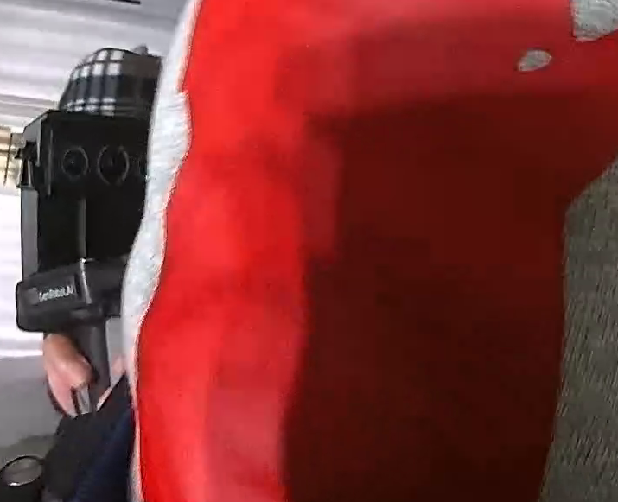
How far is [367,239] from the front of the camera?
0.059 meters

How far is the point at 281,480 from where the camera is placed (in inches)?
2.54

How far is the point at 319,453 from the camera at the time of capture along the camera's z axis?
0.063 m

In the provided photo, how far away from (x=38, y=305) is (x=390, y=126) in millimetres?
257

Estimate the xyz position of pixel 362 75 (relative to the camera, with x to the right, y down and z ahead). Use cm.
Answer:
(0.6, -1.9, 5.7)

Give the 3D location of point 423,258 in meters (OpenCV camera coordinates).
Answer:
(0.012, 0.001, 0.057)

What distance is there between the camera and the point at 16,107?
101.65 inches

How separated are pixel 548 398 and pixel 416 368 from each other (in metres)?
0.016

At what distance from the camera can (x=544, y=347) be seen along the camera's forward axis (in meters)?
0.054

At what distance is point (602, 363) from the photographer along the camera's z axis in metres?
0.053

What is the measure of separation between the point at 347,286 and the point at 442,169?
0.055ft

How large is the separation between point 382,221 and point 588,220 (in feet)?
0.074

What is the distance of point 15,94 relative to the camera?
100.73 inches

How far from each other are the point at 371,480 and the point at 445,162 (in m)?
0.039

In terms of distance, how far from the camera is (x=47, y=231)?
26.9cm

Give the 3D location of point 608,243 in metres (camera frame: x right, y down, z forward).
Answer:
(0.032, 0.000, 0.050)

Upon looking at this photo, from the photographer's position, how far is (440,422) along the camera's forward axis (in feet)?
0.192
